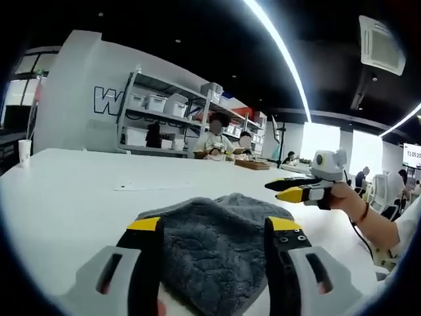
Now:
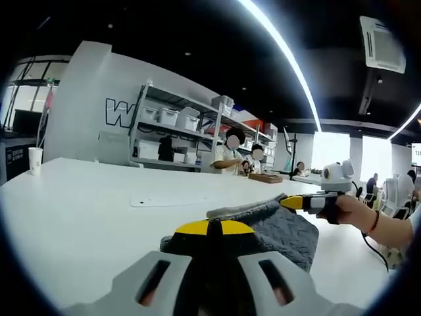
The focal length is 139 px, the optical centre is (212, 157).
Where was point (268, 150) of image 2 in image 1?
[256, 138]
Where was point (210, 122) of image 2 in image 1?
[199, 109]
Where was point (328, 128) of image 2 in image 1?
[318, 120]
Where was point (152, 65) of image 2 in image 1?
[142, 52]
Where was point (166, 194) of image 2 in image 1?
[148, 179]
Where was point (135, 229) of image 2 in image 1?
[113, 212]
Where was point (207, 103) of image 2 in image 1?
[196, 89]
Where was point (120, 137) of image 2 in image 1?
[107, 125]
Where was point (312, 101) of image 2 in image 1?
[303, 92]
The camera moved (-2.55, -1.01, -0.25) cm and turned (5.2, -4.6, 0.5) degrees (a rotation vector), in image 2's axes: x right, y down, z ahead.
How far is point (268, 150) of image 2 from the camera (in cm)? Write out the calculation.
Same point in image 1: (256, 138)
Lens distortion: small
Corrected for the turn = (256, 138) rotated by (-5.2, 4.6, -0.5) degrees = (268, 150)
Shift in x = 268 - 268 = 0 px, too small to triangulate
Depth by eye ≈ 445.6 cm
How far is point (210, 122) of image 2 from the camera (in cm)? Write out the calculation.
Same point in image 1: (199, 109)
Lens distortion: small
Corrected for the turn = (199, 109) rotated by (-5.2, 4.6, -0.5) degrees = (210, 123)
Shift in y = 123 - 122 = 1 px, too small to triangulate
Depth by eye ≈ 325.9 cm
